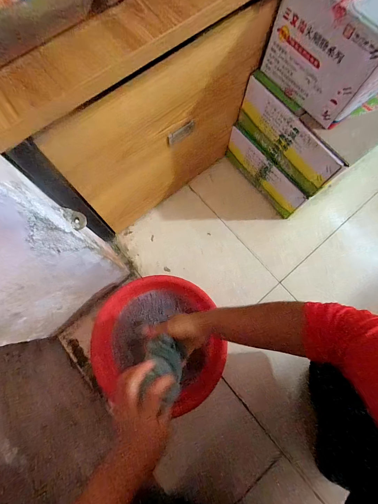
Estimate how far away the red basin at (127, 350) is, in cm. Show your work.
Edges: (173, 276), (173, 417)
Real size ≈ 35.7 cm
Apparent size = 417 - 276 = 141 px
Focal length ≈ 240 px
Depth = focal length * real size / apparent size = 240 * 35.7 / 141 = 60.8 cm
